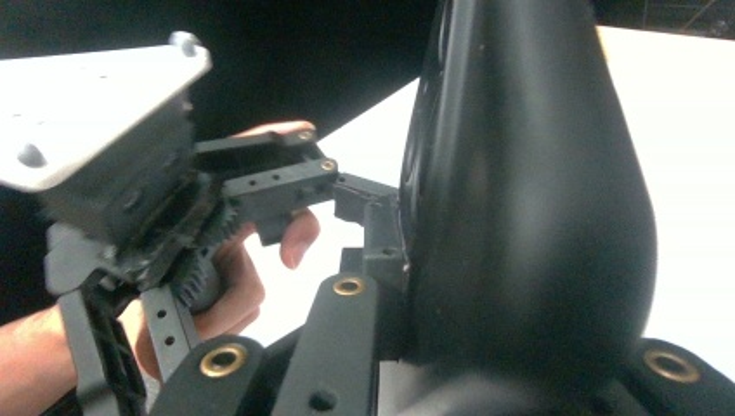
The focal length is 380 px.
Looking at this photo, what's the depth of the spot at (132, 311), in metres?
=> 0.141 m.
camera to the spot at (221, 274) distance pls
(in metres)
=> 0.186 m.
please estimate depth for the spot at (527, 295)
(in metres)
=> 0.054 m.
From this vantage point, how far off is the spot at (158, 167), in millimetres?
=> 138 mm.
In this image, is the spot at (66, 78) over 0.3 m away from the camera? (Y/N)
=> N.
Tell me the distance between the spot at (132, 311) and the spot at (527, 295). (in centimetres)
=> 14.3 cm.
